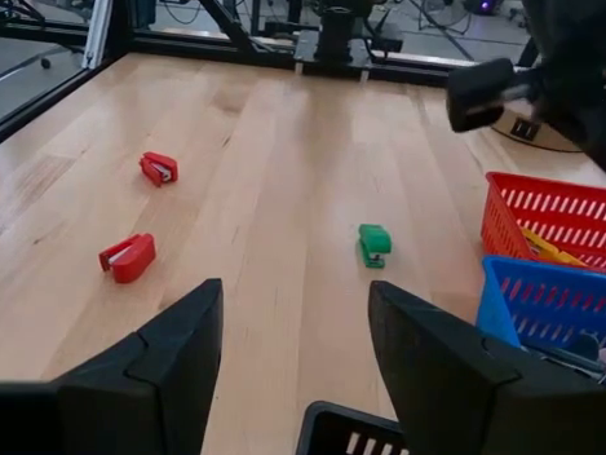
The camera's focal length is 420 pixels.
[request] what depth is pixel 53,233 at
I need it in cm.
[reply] 30.8 centimeters
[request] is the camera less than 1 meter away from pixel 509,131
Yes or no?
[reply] Yes
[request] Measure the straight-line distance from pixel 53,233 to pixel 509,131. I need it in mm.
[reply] 547 millimeters
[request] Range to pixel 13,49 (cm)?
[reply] 64.5 centimeters
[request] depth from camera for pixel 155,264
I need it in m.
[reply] 0.297 meters
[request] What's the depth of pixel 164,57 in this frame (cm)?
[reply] 68.1 centimeters
